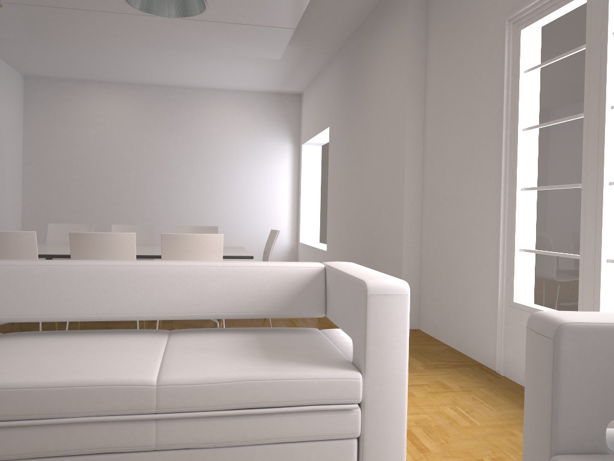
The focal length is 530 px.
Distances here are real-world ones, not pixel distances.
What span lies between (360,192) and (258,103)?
4794 millimetres

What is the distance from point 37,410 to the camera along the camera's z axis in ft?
5.81

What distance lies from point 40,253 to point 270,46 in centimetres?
412

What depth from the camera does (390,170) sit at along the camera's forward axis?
554 cm

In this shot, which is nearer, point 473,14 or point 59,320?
point 59,320

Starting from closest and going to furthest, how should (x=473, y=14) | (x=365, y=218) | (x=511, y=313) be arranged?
(x=511, y=313)
(x=473, y=14)
(x=365, y=218)

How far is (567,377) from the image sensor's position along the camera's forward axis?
4.54ft

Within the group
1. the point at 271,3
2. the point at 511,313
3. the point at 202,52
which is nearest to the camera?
the point at 511,313

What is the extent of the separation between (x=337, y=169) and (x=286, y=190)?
3135mm

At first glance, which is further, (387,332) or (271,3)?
(271,3)

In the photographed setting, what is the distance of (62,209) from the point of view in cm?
993

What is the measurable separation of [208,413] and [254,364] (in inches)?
9.9

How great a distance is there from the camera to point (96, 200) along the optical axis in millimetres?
10049

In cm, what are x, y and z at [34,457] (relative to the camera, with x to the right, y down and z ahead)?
(-92, 80, 179)

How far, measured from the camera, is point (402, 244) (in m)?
5.15

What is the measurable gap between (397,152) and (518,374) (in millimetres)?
2516

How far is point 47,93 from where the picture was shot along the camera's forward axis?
32.3ft

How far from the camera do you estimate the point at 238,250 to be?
528 centimetres

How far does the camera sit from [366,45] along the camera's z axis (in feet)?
21.2

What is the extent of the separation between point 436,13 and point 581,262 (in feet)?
9.57

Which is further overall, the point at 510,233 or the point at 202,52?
the point at 202,52

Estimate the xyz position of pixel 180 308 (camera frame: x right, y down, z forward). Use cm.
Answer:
(-58, 41, 246)

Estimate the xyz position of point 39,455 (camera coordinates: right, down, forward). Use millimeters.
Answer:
(-897, 792, 1786)
